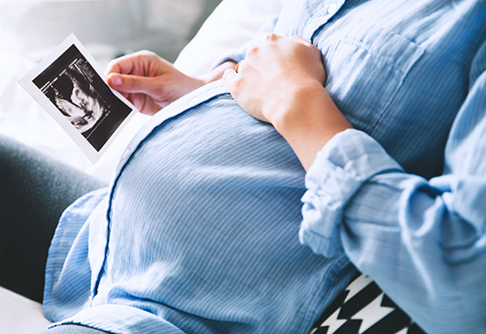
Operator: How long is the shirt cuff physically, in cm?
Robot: Maybe 10.3 cm.
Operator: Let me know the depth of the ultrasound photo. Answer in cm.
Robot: About 62.9 cm.
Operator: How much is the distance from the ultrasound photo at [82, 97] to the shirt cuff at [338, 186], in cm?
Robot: Approximately 34.3 cm.
